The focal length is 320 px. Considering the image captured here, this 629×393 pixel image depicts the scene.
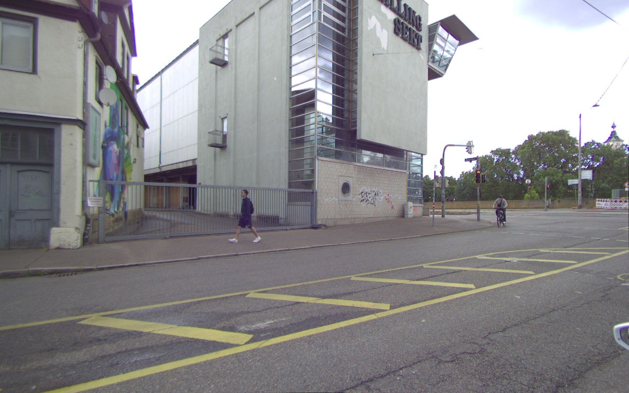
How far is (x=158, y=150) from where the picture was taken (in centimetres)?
3829

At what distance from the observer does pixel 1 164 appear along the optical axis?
895 cm

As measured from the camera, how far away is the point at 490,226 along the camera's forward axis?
52.7 ft

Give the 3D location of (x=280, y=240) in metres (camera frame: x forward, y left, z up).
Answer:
(11.34, 1.29, -1.42)

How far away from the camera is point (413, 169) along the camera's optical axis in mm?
25179

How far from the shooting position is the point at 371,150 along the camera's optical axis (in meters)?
21.6

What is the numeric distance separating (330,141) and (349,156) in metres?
1.50

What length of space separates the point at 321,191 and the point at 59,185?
1159 centimetres

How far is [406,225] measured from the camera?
1692 centimetres

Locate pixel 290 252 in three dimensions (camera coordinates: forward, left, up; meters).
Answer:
(9.21, 0.75, -1.47)

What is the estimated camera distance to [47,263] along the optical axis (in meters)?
7.22

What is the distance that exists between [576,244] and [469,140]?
23.4 meters

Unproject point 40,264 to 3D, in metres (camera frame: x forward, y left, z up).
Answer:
(7.09, 6.07, -1.38)

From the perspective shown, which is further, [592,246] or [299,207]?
[299,207]

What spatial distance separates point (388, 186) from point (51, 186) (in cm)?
1844

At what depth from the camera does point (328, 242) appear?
11474 millimetres

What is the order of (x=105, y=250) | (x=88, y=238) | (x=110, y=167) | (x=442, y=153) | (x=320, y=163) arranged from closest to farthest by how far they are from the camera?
1. (x=105, y=250)
2. (x=88, y=238)
3. (x=110, y=167)
4. (x=320, y=163)
5. (x=442, y=153)

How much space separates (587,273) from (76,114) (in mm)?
13634

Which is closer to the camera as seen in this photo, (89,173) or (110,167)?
(89,173)

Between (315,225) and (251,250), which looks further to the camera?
(315,225)

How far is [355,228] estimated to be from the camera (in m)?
15.6

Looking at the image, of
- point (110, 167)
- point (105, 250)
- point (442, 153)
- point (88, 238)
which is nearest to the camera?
point (105, 250)

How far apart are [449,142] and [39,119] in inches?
1045
